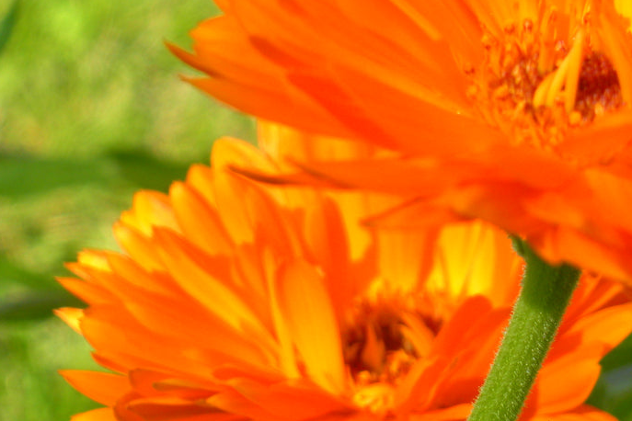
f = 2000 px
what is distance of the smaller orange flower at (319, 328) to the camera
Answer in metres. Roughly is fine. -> 0.17
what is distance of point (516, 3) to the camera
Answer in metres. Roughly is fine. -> 0.19
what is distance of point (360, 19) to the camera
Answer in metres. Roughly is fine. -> 0.17
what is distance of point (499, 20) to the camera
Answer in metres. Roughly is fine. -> 0.19
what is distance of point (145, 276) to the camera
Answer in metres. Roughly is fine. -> 0.17
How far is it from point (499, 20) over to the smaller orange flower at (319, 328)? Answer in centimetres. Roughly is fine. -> 4
